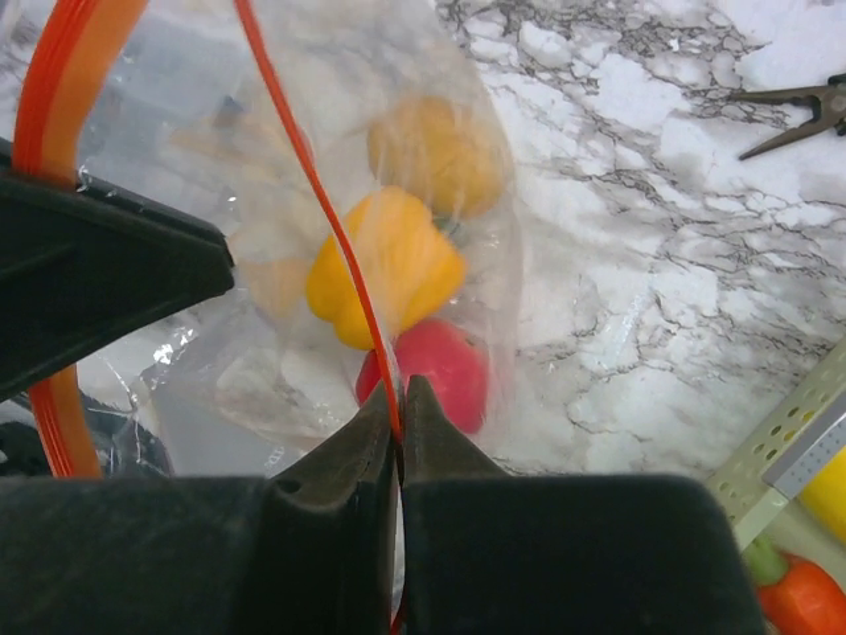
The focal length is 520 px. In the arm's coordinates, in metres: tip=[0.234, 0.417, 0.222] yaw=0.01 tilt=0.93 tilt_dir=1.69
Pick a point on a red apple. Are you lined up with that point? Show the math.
Red apple: pixel (443, 371)
Where the gripper would land if it went straight down: (448, 369)
Offset right in the image ≈ -0.002 m
Offset up in the image ≈ 0.000 m
Image right, in the arm's axes = (cos(yaw), sin(yaw)) = (cos(0.01), sin(0.01)) = (1.000, 0.010)
Image up, in the arm's axes = (-sin(yaw), cos(yaw)) = (-0.010, 1.000)
Move = offset right * image right + offset up * image up = -0.002 * (1.000, 0.010) + 0.000 * (-0.010, 1.000) = (-0.002, 0.000) m
Target = tip + move = (0.234, 0.417) + (-0.002, 0.000) = (0.232, 0.417) m
Length of the move = sqrt((-0.002)^2 + 0.000^2) = 0.002 m
Lined up (within 0.02 m)? 0.002 < 0.02, so yes
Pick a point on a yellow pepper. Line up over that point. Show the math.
Yellow pepper: pixel (384, 266)
Where the gripper would land if it went straight down: (448, 369)
Offset right in the image ≈ -0.032 m
Offset up in the image ≈ 0.054 m
Image right, in the arm's axes = (cos(yaw), sin(yaw)) = (cos(0.01), sin(0.01)) = (1.000, 0.010)
Image up, in the arm's axes = (-sin(yaw), cos(yaw)) = (-0.010, 1.000)
Move = offset right * image right + offset up * image up = -0.032 * (1.000, 0.010) + 0.054 * (-0.010, 1.000) = (-0.033, 0.054) m
Target = tip + move = (0.234, 0.417) + (-0.033, 0.054) = (0.201, 0.471) m
Length of the move = sqrt((-0.033)^2 + 0.054^2) = 0.063 m
Lined up before the move (within 0.02 m)? 0.063 >= 0.02, so no
